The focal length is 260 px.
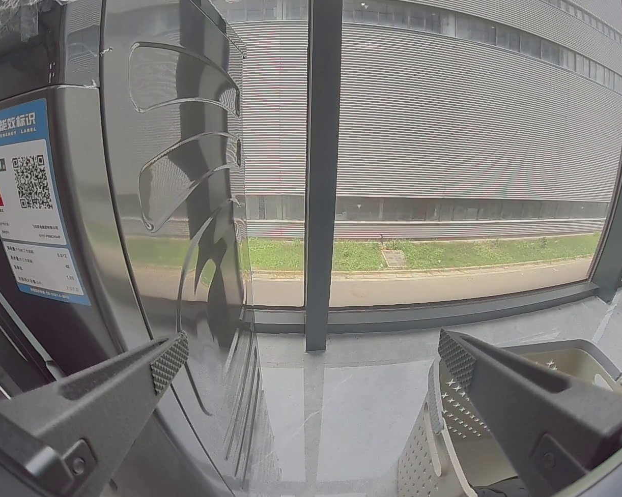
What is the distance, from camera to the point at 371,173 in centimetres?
88.5

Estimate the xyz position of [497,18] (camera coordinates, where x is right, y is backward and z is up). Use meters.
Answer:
(0.696, -0.604, 0.801)

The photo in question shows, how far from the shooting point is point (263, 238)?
0.973 meters

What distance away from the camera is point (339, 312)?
1.053 meters

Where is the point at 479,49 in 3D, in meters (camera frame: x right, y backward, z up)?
(0.611, -0.670, 0.679)

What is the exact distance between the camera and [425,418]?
36.2 cm

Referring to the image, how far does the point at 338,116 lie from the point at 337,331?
75.0 centimetres

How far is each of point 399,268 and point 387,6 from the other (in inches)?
38.40

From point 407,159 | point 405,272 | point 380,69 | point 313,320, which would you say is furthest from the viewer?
point 405,272

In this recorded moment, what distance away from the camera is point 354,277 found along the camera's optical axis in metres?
1.099

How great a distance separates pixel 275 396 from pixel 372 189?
73.8cm

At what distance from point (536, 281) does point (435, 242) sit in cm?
71.4

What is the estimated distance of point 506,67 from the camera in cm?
69.6

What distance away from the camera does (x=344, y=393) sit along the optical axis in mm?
750

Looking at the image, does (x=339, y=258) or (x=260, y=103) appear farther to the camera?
(x=339, y=258)

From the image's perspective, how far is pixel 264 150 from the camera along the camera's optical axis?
32.45 inches

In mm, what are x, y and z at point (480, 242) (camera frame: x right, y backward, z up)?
(729, -1031, 6)

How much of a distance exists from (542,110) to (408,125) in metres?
0.635

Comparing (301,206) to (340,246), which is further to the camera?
(340,246)

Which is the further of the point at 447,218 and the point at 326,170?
the point at 447,218

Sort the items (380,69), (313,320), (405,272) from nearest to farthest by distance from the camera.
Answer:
1. (380,69)
2. (313,320)
3. (405,272)

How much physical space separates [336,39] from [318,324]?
92.3 cm

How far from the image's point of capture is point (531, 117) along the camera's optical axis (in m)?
0.782
